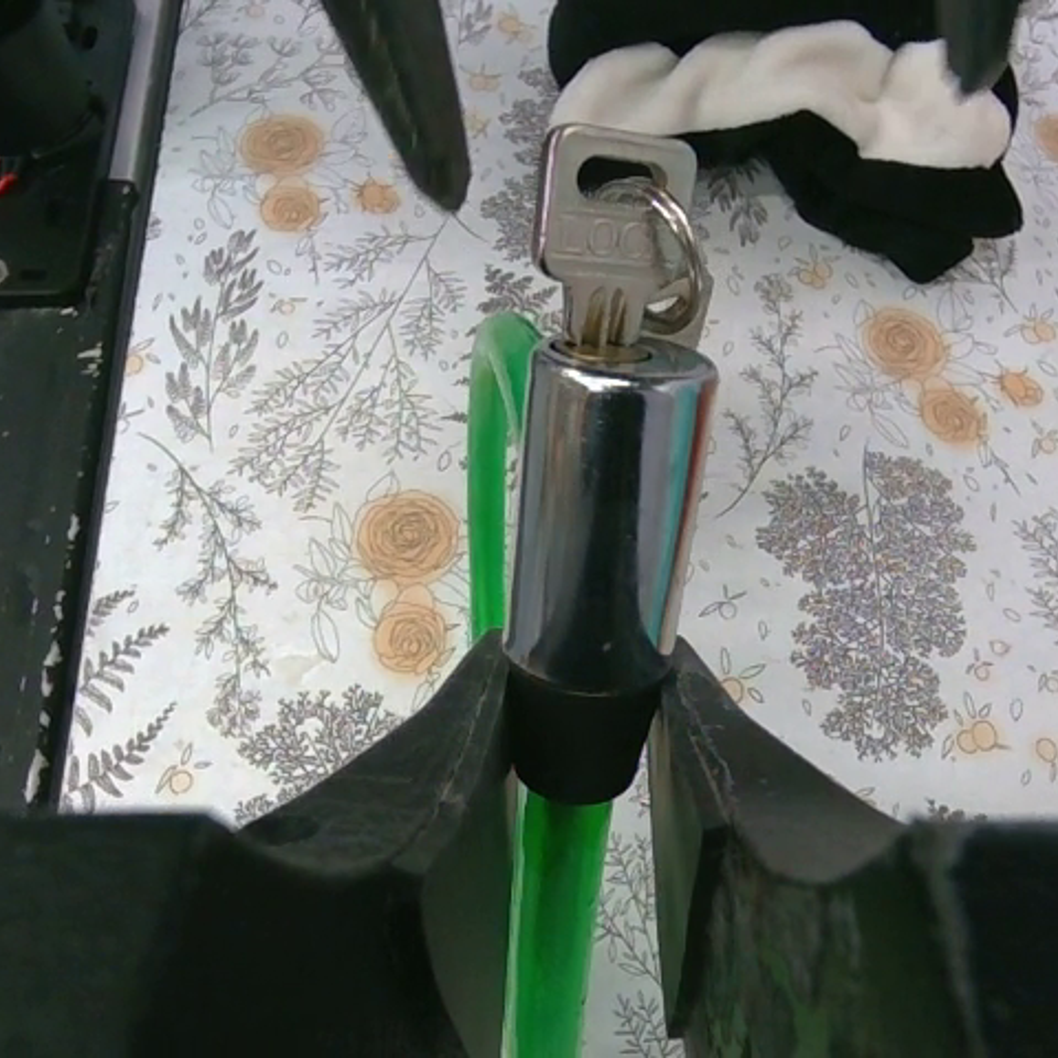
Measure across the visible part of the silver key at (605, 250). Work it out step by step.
Actual span ≈ 2.2 cm
Edge pixels: (590, 346), (625, 132)
Span in the image = sqrt((625 - 590)^2 + (346 - 132)^2) = 217 px
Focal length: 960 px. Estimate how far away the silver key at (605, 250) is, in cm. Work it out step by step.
Distance from the camera = focal length * actual span / span in the image = 960 * 2.2 / 217 = 9.7 cm
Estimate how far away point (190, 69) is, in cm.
46.1
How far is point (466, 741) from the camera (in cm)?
9.9
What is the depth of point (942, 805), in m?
0.339
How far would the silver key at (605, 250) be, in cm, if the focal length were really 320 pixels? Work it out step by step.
Distance from the camera = focal length * actual span / span in the image = 320 * 2.2 / 217 = 3.2 cm
